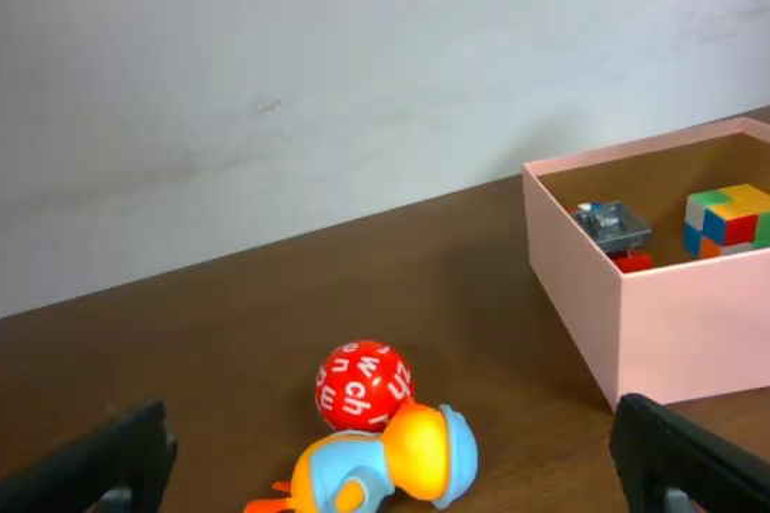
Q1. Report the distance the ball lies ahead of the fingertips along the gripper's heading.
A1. 0.152 metres

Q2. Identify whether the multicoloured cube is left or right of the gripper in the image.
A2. right

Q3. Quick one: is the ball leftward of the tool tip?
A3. yes

